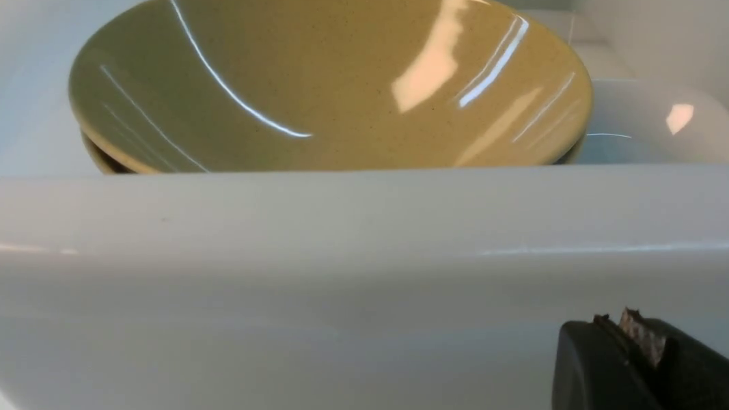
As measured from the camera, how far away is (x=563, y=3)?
23.72 inches

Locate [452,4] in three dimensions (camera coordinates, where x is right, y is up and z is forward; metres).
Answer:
(0.052, 0.118, 0.362)

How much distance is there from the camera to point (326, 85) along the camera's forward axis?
372 millimetres

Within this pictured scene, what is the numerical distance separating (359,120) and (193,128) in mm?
98

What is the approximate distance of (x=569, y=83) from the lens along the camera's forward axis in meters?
0.288

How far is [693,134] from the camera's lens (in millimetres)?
372

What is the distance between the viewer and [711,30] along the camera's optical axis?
0.403 meters

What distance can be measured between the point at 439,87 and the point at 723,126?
0.561ft

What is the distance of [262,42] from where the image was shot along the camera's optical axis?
36.0 cm

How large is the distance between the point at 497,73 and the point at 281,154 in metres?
0.128

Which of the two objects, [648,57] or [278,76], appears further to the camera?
[648,57]

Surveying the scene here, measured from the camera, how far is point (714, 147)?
359 mm

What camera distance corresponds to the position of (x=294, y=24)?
0.367 metres

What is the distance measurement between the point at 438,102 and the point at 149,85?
157mm

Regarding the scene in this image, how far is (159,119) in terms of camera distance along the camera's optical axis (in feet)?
1.001

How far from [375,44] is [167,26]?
0.120m

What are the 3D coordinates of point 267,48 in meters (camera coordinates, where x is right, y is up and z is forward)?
(-0.056, 0.091, 0.361)

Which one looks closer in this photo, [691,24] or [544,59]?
[544,59]

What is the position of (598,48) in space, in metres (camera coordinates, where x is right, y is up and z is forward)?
(0.205, 0.137, 0.539)

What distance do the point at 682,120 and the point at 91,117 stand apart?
33.3cm
